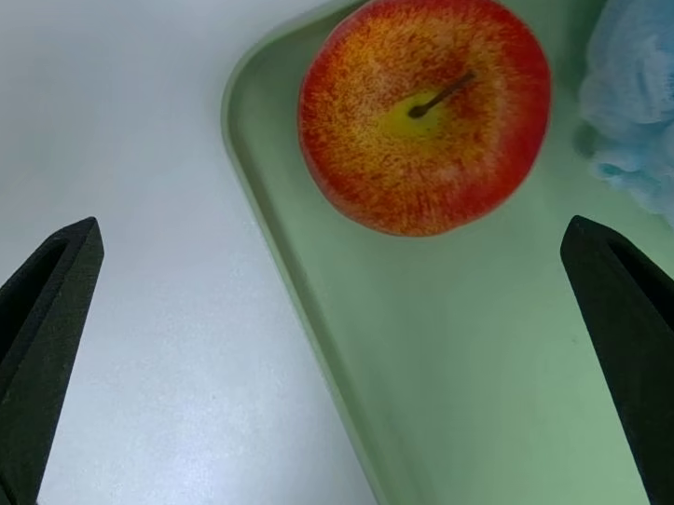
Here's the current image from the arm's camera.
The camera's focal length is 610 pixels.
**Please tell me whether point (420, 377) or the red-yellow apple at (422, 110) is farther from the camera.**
Point (420, 377) is farther.

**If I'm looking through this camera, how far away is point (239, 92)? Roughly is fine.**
Approximately 24 centimetres.

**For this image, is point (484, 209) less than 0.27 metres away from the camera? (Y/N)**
Y

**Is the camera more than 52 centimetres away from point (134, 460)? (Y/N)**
N

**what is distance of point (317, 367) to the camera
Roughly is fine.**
Its depth is about 25 centimetres.

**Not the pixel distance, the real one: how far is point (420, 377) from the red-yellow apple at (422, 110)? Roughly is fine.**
Close to 11 centimetres.

